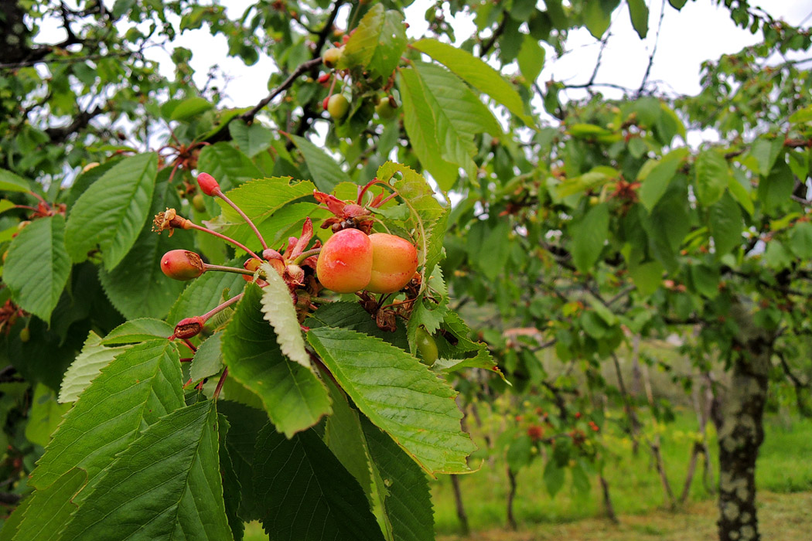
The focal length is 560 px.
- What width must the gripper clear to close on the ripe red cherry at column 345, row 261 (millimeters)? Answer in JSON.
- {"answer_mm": 19}
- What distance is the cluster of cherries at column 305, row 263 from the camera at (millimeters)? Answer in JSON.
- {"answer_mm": 183}
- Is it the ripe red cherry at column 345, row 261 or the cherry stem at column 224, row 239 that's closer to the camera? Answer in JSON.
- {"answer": "ripe red cherry"}
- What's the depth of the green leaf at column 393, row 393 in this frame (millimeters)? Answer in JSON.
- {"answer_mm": 151}
